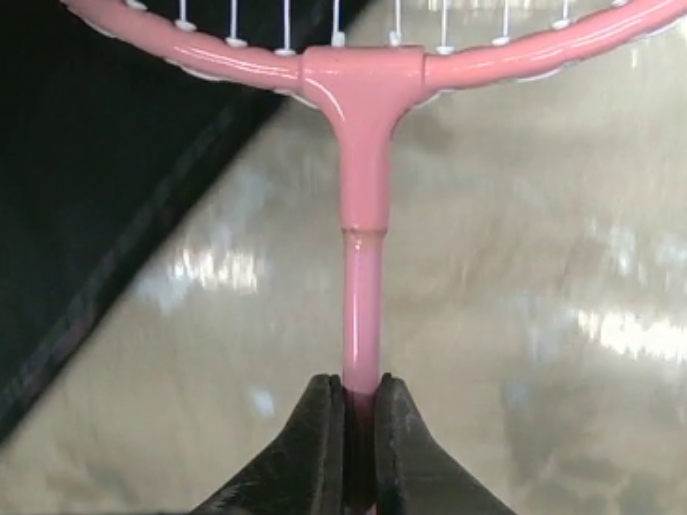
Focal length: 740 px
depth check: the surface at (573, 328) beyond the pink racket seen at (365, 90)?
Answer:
yes
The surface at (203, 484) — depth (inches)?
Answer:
9.2 inches
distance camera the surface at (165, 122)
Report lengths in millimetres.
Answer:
210 millimetres
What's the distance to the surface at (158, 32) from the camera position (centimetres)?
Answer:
12.0 centimetres
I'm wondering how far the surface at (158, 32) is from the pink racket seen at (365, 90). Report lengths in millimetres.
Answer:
35 millimetres
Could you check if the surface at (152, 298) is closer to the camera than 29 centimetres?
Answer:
yes
